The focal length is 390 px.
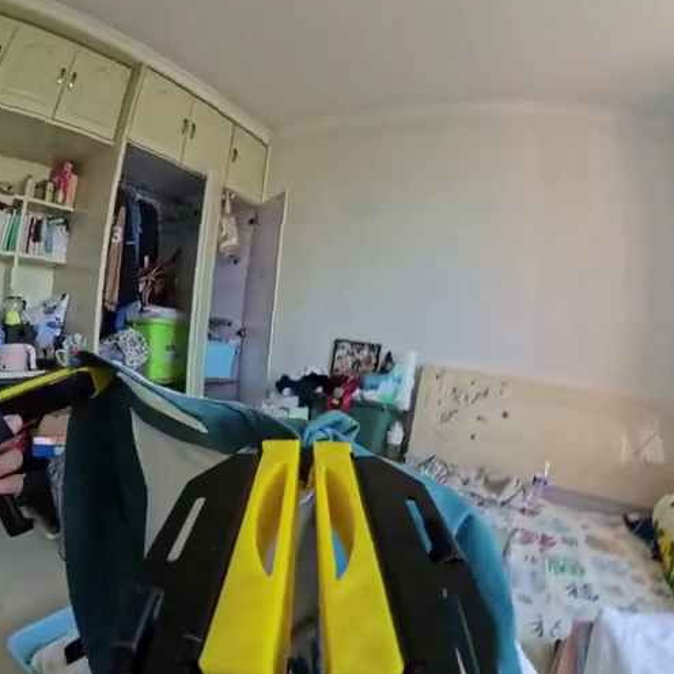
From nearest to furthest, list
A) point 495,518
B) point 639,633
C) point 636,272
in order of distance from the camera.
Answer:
point 639,633, point 495,518, point 636,272

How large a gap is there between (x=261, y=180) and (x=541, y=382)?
9.310 feet

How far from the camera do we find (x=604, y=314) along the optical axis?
7.514 ft

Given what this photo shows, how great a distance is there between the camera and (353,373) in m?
2.83

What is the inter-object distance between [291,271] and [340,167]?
0.97m

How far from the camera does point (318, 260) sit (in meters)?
3.17

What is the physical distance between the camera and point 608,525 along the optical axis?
5.461ft

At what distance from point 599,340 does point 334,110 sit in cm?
278.5

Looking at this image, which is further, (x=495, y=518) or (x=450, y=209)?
(x=450, y=209)

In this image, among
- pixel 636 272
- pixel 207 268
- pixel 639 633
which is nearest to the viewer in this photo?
pixel 639 633

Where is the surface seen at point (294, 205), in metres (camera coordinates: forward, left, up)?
(3.337, 0.349, 1.142)

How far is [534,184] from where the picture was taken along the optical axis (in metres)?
2.60

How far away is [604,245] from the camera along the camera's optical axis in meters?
2.36

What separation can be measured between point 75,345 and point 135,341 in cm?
44.0

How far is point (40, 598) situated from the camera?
1.17 m

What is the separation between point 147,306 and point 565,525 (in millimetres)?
2956

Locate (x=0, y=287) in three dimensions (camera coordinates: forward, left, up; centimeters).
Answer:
(211.7, 227.5, 52.4)

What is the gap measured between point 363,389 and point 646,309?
2015mm

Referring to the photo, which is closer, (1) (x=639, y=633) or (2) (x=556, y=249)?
(1) (x=639, y=633)

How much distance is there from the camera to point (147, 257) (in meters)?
2.77

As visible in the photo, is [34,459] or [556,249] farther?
[556,249]

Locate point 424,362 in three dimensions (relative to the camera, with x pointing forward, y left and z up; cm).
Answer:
(272.6, -61.8, -16.0)

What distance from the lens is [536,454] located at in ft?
7.47
